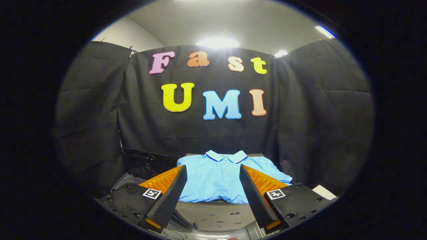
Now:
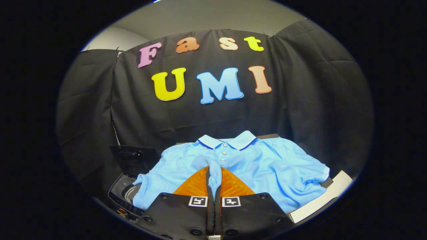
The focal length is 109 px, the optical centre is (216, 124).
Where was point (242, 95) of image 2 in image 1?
[240, 116]
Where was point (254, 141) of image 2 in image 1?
[245, 158]
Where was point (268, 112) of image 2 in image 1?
[260, 132]
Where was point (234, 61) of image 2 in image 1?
[237, 83]
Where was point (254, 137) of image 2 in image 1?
[245, 155]
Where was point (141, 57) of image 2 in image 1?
[154, 63]
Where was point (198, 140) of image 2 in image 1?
[206, 153]
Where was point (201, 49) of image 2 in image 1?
[210, 66]
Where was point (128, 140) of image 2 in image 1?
[132, 141]
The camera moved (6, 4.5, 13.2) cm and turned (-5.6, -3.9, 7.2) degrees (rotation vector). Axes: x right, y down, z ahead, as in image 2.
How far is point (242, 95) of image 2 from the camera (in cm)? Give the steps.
Same point in image 1: (240, 116)
Lens distortion: too large to triangulate
Estimated depth: about 84.5 cm
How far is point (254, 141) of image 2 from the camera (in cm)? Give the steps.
Same point in image 1: (245, 158)
Lens distortion: too large to triangulate
Estimated depth: about 28.6 cm
